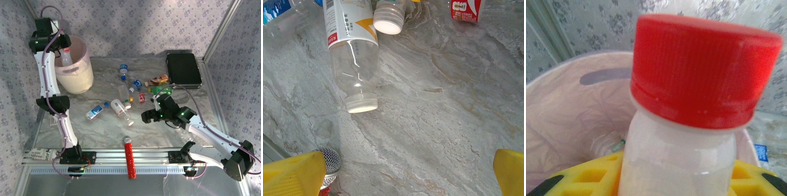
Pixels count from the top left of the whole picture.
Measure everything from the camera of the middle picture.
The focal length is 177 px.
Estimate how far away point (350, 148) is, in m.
0.26
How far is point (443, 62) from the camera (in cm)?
23.6
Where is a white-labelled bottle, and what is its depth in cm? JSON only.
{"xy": [348, 33], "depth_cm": 21.2}
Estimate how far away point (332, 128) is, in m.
0.28
